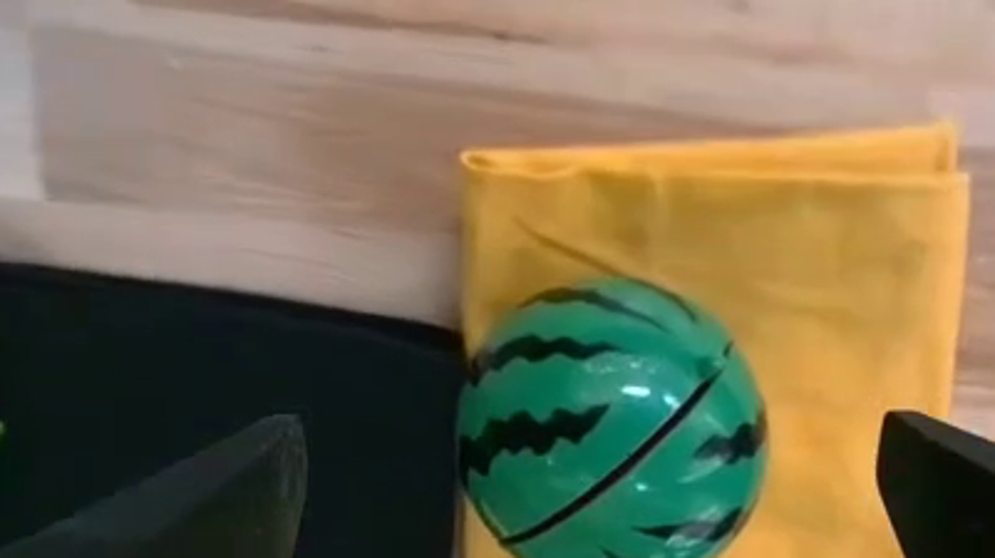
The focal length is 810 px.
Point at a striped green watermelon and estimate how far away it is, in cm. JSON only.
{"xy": [611, 432], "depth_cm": 13.5}
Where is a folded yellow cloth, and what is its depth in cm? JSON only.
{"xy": [810, 283], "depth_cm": 18.6}
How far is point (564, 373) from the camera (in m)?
0.14
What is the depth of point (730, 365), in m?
0.15
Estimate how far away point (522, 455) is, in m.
0.14
